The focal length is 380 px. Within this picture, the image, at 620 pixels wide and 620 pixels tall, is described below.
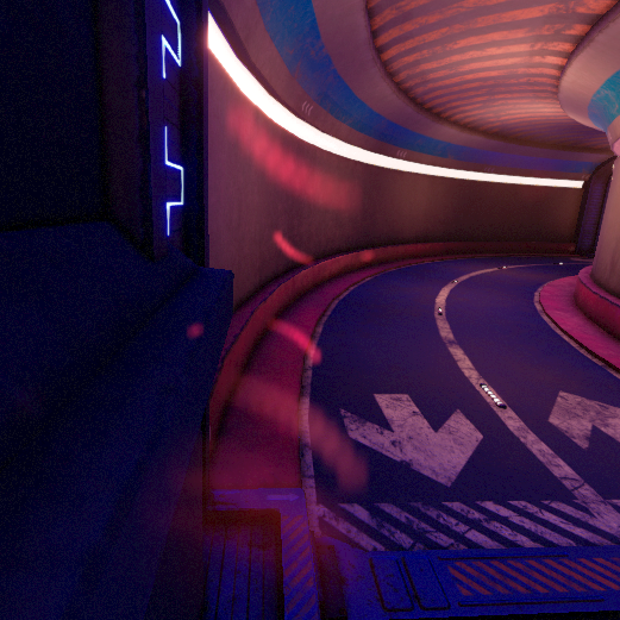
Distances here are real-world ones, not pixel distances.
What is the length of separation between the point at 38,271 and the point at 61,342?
34 centimetres

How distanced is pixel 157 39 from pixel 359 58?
53.9 feet

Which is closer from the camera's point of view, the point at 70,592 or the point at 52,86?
the point at 70,592

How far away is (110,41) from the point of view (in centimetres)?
210

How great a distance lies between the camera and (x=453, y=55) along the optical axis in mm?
18173

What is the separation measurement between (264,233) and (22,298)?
13617mm

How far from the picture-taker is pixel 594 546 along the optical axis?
6006 mm

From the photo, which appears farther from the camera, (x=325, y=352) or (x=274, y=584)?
(x=325, y=352)

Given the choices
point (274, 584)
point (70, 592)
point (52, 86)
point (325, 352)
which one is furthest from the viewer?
point (325, 352)

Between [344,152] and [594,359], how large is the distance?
1825 centimetres

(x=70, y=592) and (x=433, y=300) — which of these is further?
(x=433, y=300)

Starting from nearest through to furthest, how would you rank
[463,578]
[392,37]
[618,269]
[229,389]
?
1. [463,578]
2. [229,389]
3. [392,37]
4. [618,269]

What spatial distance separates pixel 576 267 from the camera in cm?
3634

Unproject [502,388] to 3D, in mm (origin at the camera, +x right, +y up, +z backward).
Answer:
(5348, -2155, -11001)

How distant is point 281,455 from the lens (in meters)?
7.36

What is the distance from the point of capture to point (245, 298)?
505 inches

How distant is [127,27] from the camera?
209cm

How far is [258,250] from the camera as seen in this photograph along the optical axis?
13.9 meters

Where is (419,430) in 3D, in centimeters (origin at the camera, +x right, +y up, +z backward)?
(241, -264, -874)

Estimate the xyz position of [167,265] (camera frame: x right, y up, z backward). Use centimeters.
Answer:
(-103, 32, -268)

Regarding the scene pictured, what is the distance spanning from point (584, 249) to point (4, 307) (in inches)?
2230

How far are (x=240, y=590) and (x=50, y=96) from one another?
212 inches

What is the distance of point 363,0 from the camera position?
1148cm
